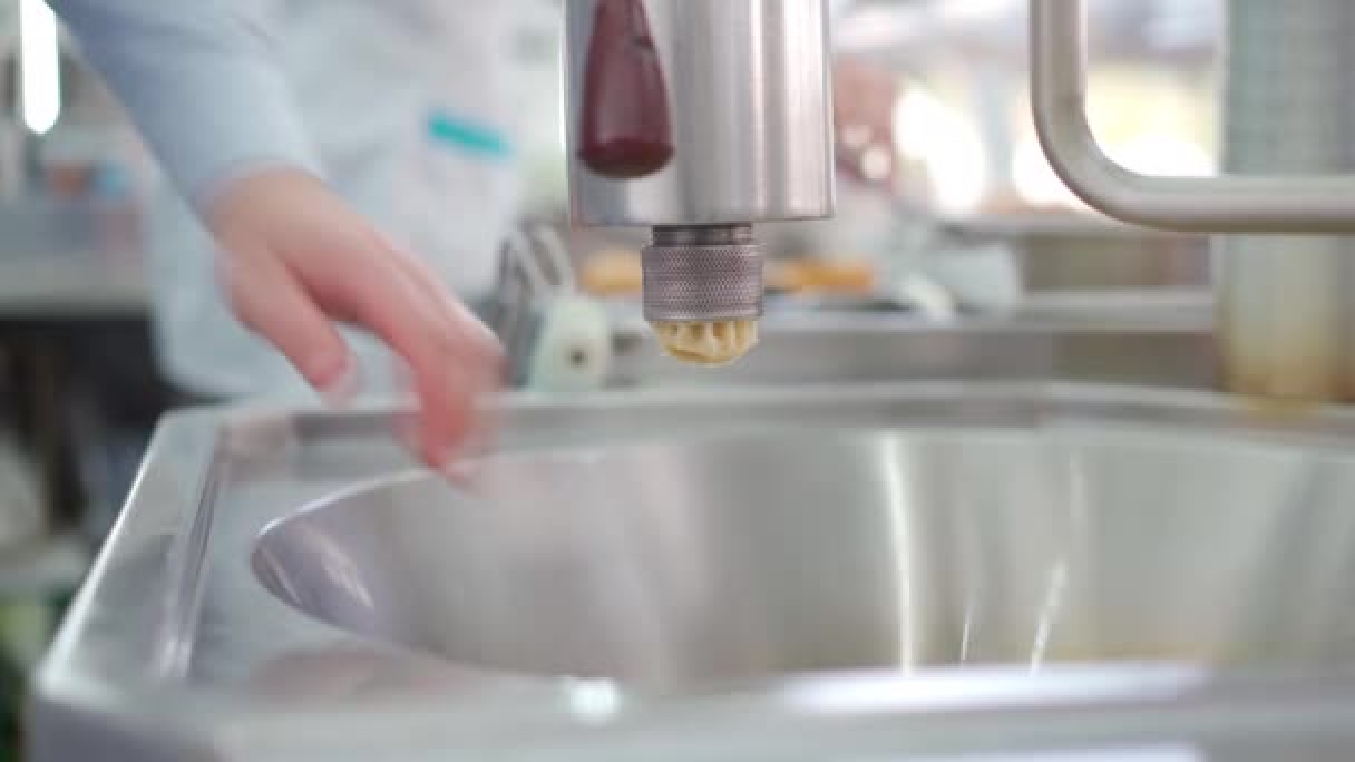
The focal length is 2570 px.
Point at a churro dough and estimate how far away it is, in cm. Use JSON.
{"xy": [707, 342], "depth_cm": 88.7}
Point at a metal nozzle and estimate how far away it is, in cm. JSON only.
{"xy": [703, 275], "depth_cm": 85.4}
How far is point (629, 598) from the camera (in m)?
1.08
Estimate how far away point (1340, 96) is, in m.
1.14
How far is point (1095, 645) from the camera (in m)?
1.08
